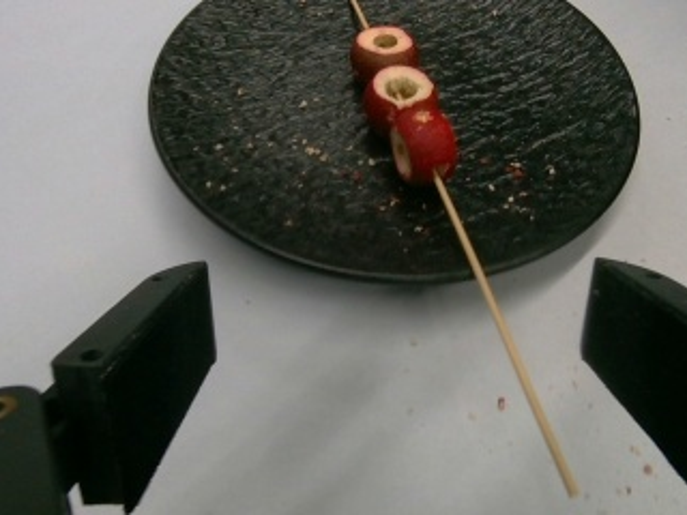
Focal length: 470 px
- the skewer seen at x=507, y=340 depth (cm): 15.9
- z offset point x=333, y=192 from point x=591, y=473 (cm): 4.1
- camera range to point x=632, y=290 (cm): 8.2
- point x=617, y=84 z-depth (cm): 20.1
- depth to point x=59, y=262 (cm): 17.9
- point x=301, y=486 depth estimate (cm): 14.0
